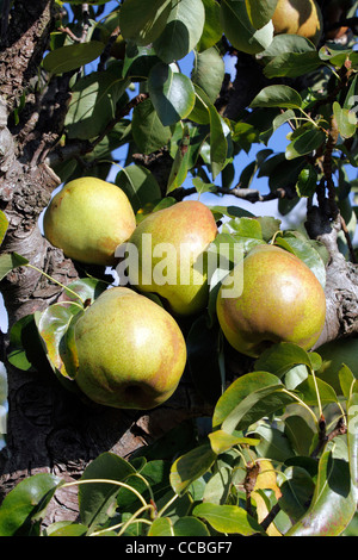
the cluster of pears at 152,328 how wide
Measure in mm. approximately 184mm
the ripe pear at 128,350 how wide
Measure in mm. approximately 78mm
Need the farther of the green leaf at 204,359 and the twig at 234,192 from the camera. the twig
what is distance of the cluster of pears at 152,328 to the camera
Measure in mm. approximately 588mm
